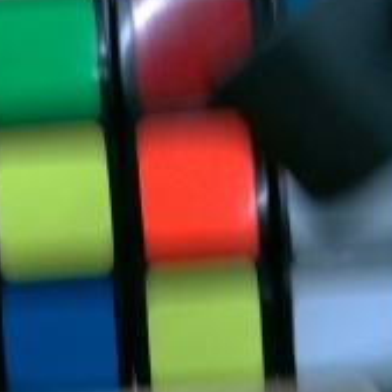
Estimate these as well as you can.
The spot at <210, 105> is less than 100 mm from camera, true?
yes
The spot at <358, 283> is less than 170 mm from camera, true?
yes
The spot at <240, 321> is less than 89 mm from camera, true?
yes
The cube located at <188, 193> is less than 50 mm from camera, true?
no
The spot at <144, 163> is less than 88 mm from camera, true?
yes
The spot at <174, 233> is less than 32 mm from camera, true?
no
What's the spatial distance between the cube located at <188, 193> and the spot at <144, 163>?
7 mm
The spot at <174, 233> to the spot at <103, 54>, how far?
25 mm
